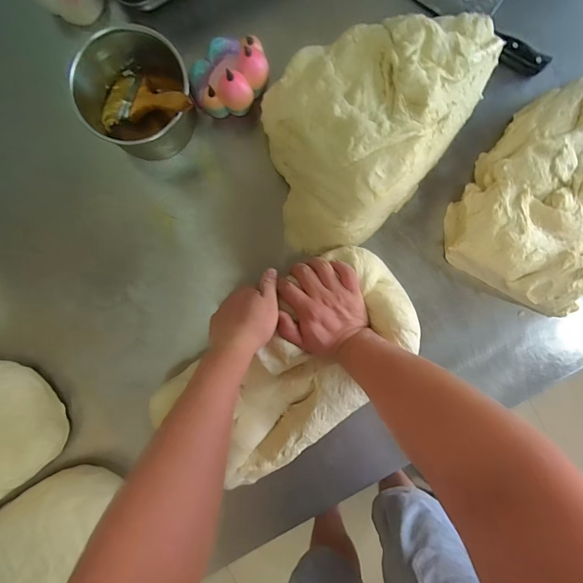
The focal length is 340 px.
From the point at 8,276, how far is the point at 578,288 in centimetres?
94.5

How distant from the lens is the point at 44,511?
49.1 cm

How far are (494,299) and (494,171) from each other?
0.669ft

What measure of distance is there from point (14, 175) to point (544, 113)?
36.17 inches

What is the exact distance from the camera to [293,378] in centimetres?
49.8

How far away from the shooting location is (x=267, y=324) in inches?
17.06

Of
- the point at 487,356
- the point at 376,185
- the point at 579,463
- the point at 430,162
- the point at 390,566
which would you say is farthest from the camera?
the point at 579,463

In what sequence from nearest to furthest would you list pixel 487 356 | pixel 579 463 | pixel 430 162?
pixel 430 162, pixel 487 356, pixel 579 463

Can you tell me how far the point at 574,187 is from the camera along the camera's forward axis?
486mm

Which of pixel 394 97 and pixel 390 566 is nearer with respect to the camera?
pixel 394 97

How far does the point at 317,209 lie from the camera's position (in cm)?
49.6

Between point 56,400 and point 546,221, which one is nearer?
point 546,221

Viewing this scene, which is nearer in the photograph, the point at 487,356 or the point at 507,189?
the point at 507,189

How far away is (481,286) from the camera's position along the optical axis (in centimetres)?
56.2

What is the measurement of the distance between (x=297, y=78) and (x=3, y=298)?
627 mm

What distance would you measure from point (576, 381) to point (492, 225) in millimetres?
1720

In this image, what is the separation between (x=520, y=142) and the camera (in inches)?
19.57

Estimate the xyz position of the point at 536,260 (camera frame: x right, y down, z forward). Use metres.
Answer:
(0.353, -0.044, 0.485)

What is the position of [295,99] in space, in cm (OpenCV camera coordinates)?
(0.6, -26.4, 46.4)

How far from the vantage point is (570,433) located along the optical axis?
1726 mm

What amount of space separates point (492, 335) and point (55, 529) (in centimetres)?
72.9

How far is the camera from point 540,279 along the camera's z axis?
1.619 ft

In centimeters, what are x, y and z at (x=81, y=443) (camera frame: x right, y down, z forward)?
(-35.5, 25.8, 56.9)
